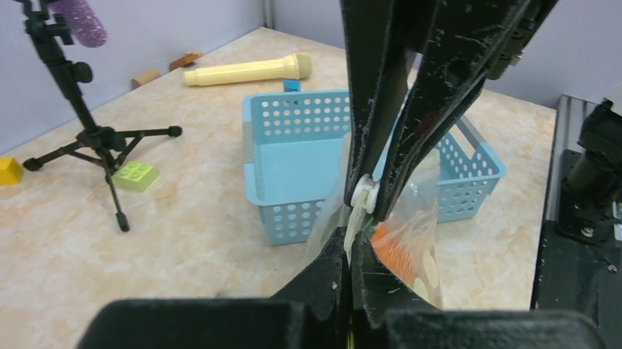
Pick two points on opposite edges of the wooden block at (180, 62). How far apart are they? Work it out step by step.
True size ~ 7.1 cm
Edge pixels: (169, 68), (200, 52)
Size in pixels = sqrt((200 - 169)**2 + (68 - 52)**2) = 35 px
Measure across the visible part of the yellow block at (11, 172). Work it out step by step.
True size ~ 3.4 cm
Edge pixels: (11, 157), (11, 184)
Size in pixels = 184 - 157 = 27 px
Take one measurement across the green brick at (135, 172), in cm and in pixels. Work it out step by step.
True size ~ 3.9 cm
Edge pixels: (132, 190), (138, 162)
Size in pixels = sqrt((138 - 132)**2 + (190 - 162)**2) = 29 px
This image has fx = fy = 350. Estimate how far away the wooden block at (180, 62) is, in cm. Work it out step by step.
Distance = focal length * true size / size in pixels = 350 * 7.1 / 35 = 71.0 cm
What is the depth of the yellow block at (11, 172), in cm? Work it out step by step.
Distance = focal length * true size / size in pixels = 350 * 3.4 / 27 = 44.1 cm
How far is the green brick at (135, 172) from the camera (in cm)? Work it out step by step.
Distance = focal length * true size / size in pixels = 350 * 3.9 / 29 = 47.1 cm
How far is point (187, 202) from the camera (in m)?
0.449
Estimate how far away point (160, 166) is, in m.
0.494
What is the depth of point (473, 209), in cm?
44.5
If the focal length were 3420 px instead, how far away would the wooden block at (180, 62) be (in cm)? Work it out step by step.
Distance = focal length * true size / size in pixels = 3420 * 7.1 / 35 = 693.8 cm
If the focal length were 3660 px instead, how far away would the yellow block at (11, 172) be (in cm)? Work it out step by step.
Distance = focal length * true size / size in pixels = 3660 * 3.4 / 27 = 460.9 cm
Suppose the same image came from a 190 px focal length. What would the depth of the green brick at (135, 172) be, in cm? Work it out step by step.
Distance = focal length * true size / size in pixels = 190 * 3.9 / 29 = 25.6 cm
